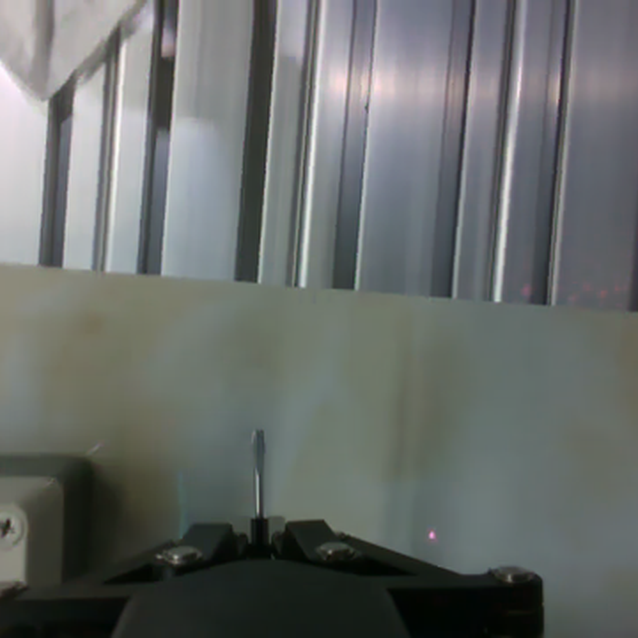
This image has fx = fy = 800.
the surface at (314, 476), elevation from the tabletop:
0 centimeters
